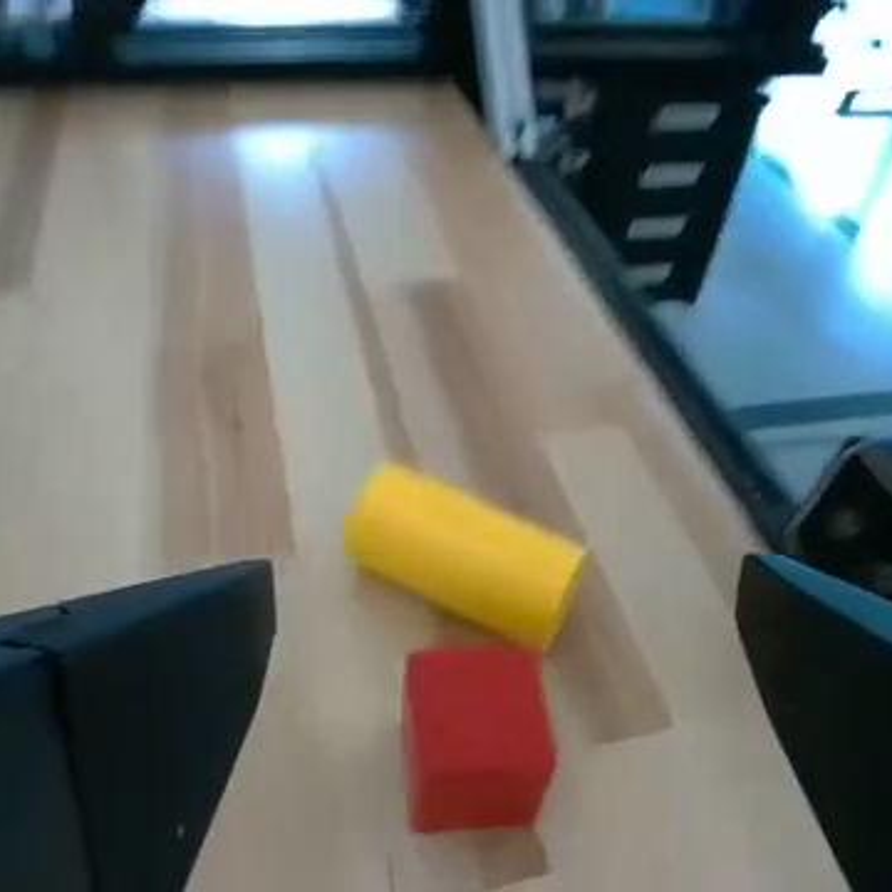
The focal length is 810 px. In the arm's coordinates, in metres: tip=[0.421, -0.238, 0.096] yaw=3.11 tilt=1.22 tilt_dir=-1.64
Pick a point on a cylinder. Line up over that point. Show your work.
Cylinder: at (464, 556)
Where the gripper would land: (440, 886)
Error right in the image ≈ 0.004 m
Error up in the image ≈ 0.068 m
Image right, in the arm's axes = (cos(yaw), sin(yaw)) = (cos(3.11), sin(3.11)) = (-1.000, 0.032)
Image up, in the arm's axes = (-sin(yaw), cos(yaw)) = (-0.032, -1.000)
Move = error right × image right + error up × image up = 0.004 × (-1.000, 0.032) + 0.068 × (-0.032, -1.000) = (-0.006, -0.068) m
New position = tip + move = (0.421, -0.238) + (-0.006, -0.068) = (0.415, -0.306) m
Distance to move = √((-0.006)² + (-0.068)²) = 0.068 m
Already lined up (within 0.02 m)? 0.068 ≥ 0.02, so no
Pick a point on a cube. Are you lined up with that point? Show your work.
Cube: at (476, 729)
Where the gripper would land: (440, 886)
Error right in the image ≈ 0.004 m
Error up in the image ≈ 0.018 m
Image right, in the arm's axes = (cos(yaw), sin(yaw)) = (cos(3.11), sin(3.11)) = (-1.000, 0.032)
Image up, in the arm's axes = (-sin(yaw), cos(yaw)) = (-0.032, -1.000)
Move = error right × image right + error up × image up = 0.004 × (-1.000, 0.032) + 0.018 × (-0.032, -1.000) = (-0.005, -0.018) m
New position = tip + move = (0.421, -0.238) + (-0.005, -0.018) = (0.416, -0.256) m
Distance to move = √((-0.005)² + (-0.018)²) = 0.019 m
Lined up (within 0.02 m)? 0.019 < 0.02, so yes
